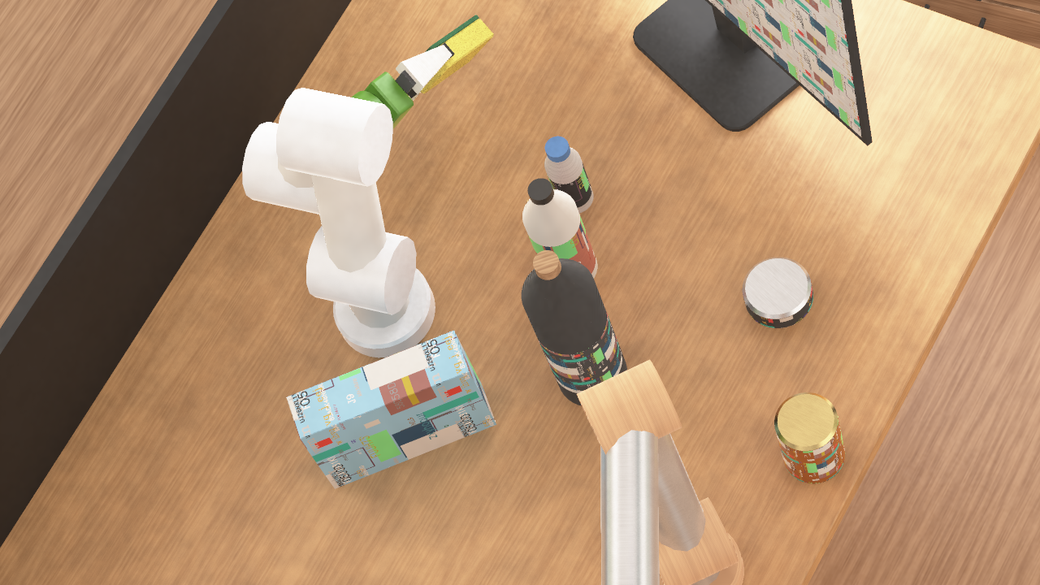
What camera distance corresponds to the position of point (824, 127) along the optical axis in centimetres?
321.0

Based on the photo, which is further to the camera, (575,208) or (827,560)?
(827,560)

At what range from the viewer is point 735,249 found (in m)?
3.16

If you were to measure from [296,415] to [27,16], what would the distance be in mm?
1780

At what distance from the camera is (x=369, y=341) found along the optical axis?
10.377 ft

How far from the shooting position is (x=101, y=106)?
441.4 centimetres

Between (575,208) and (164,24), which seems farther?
(164,24)

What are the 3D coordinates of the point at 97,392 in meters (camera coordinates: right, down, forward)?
(-0.544, 0.129, 3.243)

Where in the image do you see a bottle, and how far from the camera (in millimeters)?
(571, 324), 2899 millimeters

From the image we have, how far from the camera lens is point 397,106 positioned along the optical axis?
310.2 cm

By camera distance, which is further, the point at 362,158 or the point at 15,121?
the point at 15,121

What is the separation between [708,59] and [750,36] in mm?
121

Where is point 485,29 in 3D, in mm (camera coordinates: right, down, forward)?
(-44, -336, 3212)

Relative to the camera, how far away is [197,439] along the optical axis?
3189mm

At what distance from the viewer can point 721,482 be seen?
3.02 m

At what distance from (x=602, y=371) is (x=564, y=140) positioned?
30.1 centimetres

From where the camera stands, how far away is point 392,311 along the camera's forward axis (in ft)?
10.11

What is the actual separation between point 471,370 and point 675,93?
1.633 ft
